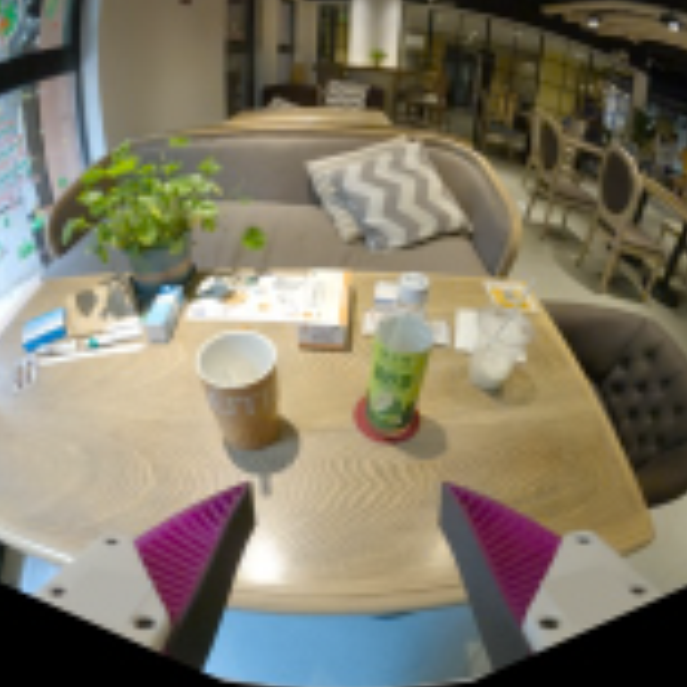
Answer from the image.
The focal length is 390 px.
> What depth would a depth sensor at the camera report for the brown paper cup at <243, 390>?
approx. 0.39 m
> Give a pixel on a grey sofa, and its distance along the optical axis in metres.
<296, 202>, 1.59 m
> At which pixel can you see a potted plant, and how far away, in metres?
<144, 211>, 0.58 m
> Measure the point at <595, 86> to the point at <626, 82>, straight line.
approx. 0.67 m
> distance from camera to the point at <577, 359>?
approx. 0.94 m
